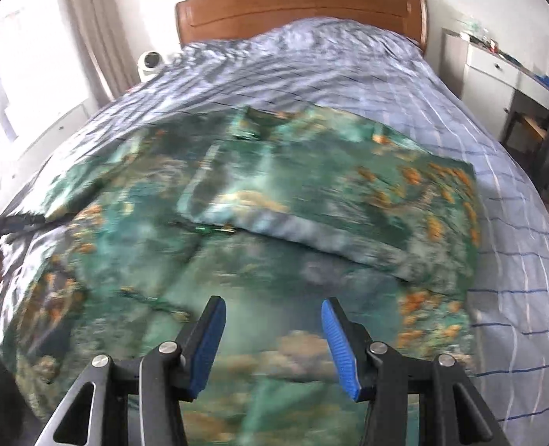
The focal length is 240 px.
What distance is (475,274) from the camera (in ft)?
0.533

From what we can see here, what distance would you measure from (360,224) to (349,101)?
43.1 cm

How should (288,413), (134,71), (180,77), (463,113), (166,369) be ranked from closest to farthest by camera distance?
(166,369), (288,413), (463,113), (180,77), (134,71)

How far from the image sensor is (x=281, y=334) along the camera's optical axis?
0.527ft

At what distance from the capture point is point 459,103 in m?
0.547

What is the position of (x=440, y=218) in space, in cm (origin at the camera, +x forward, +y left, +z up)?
(19.4, -16.0, 0.7)

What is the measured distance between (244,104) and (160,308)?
0.512m

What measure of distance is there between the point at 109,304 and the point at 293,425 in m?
0.201

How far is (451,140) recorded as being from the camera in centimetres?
34.2

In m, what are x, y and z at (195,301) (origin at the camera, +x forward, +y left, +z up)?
(0.185, 0.066, -0.064)

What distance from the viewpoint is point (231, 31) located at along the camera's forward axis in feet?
4.462

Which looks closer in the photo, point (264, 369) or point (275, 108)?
point (264, 369)

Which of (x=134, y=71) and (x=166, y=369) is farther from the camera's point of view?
(x=134, y=71)

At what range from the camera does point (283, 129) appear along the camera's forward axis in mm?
381

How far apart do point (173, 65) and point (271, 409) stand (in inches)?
63.99

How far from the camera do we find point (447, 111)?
466 millimetres

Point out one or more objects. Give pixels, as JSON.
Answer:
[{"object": "white desk", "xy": [503, 69]}, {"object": "light blue checked sheet", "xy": [511, 241]}, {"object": "bright window", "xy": [23, 66]}, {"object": "wooden headboard", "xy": [300, 7]}]

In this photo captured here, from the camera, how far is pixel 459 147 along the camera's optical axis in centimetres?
32.7
